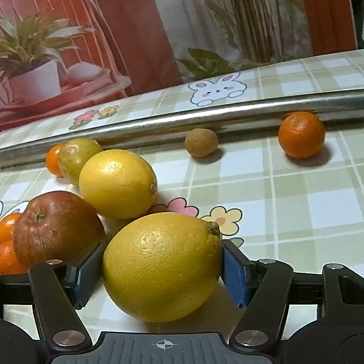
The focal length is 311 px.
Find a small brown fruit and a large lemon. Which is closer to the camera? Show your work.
Small brown fruit: pixel (201, 142), depth ≈ 26.8 cm
Large lemon: pixel (163, 266), depth ≈ 11.3 cm
Depths: 11.3 < 26.8
Closer: large lemon
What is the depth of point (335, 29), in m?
0.520
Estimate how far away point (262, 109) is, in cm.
26.4
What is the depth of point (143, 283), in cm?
11.3
